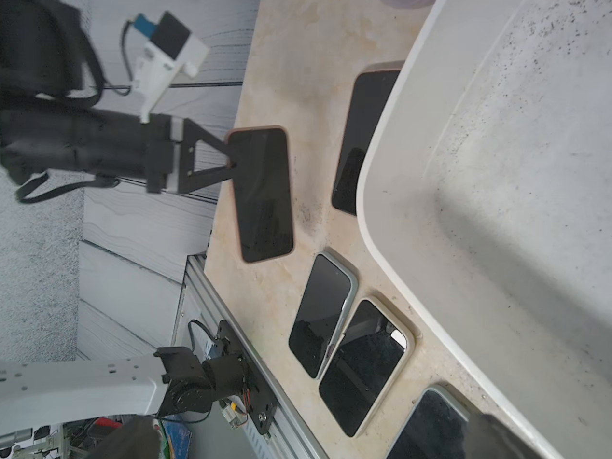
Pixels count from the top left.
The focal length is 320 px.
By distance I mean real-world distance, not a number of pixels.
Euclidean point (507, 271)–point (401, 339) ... 11.9 cm
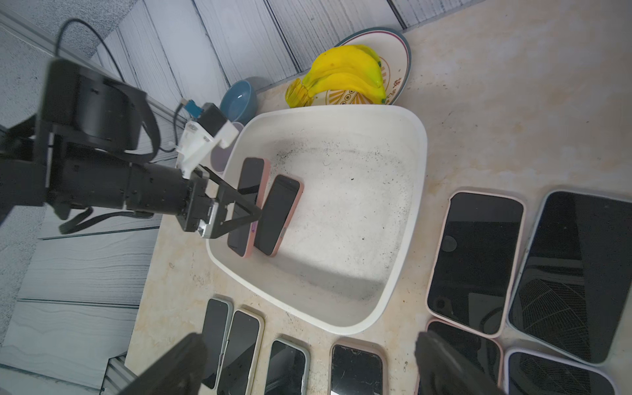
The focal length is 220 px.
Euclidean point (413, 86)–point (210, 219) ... 36.2 cm
